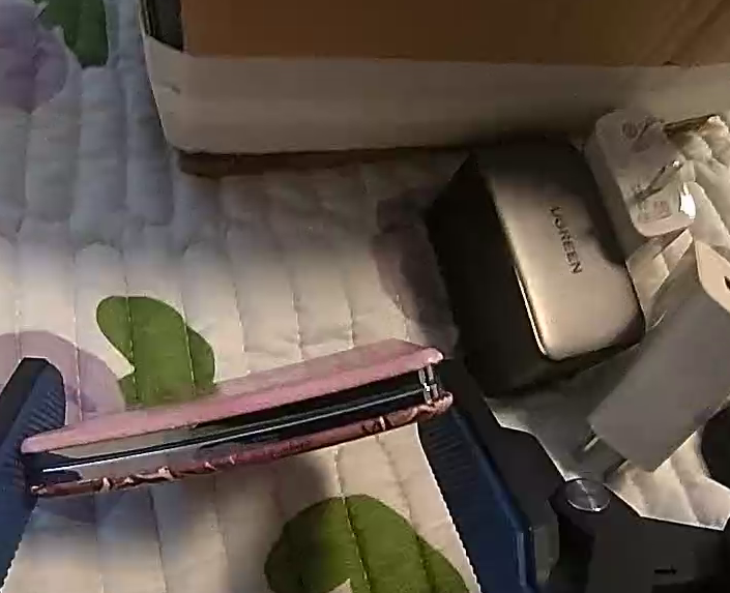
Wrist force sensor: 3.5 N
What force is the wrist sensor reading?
3.5 N
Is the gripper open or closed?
Open, jaws spread wide
How far does the pink compact case seen at 237,413 sit from the spot at pixel 505,350? Answer in a sentence.
The straight-line distance between the spot at pixel 505,350 and the pink compact case seen at 237,413 is 9.2 cm.
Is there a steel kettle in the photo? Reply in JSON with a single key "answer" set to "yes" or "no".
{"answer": "no"}
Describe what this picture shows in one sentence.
A slim pink and black object sits between two blue gripper jaws above a white quilted cover with green and purple shapes, near a dark UGREEN block, white plug adapters and a cardboard box.
